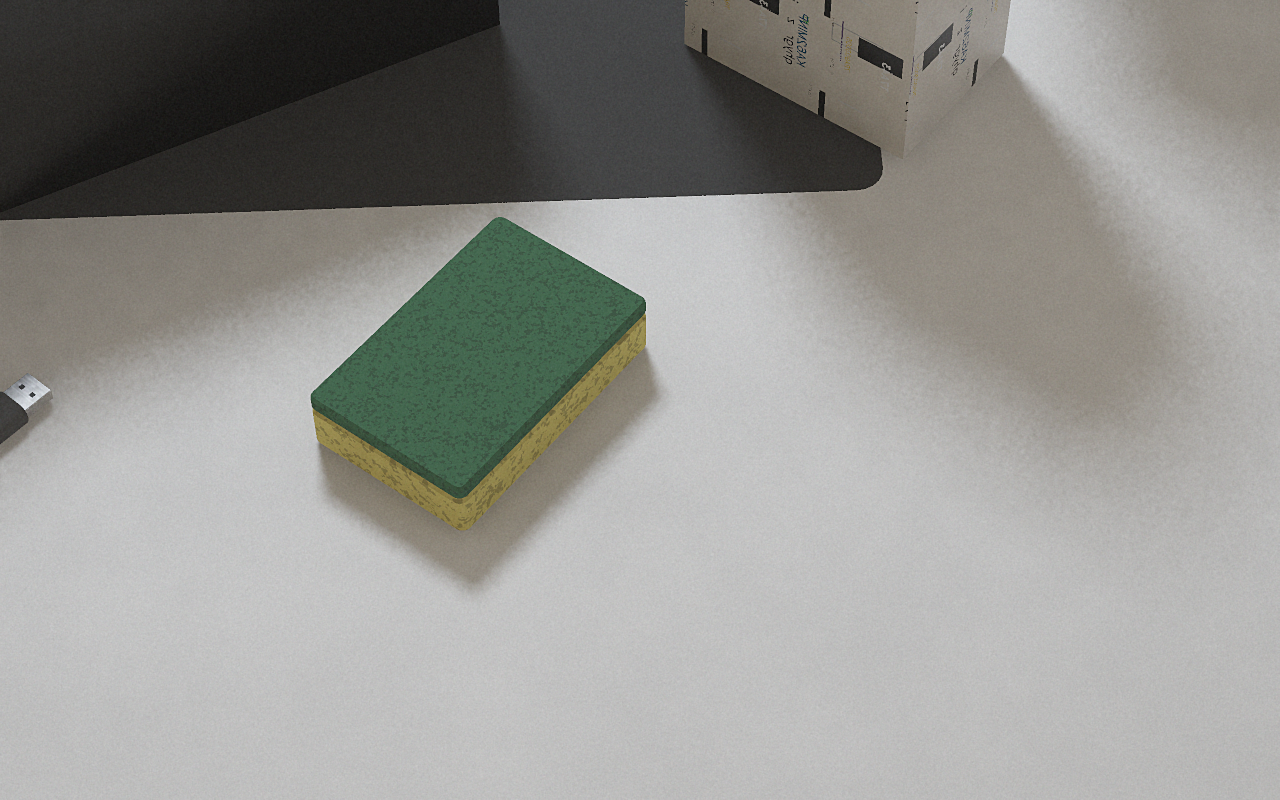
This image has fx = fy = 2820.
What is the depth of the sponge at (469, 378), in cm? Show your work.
Physical size ≈ 10.5 cm
Endpoints: (375, 476), (582, 262)
Size in the image = √((582 - 375)² + (476 - 262)²) = 298 px
Depth = focal length × physical size / size in the image = 2820 × 10.5 / 298 = 99.4 cm
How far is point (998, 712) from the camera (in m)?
0.890
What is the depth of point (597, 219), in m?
1.019
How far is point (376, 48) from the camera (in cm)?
105.7
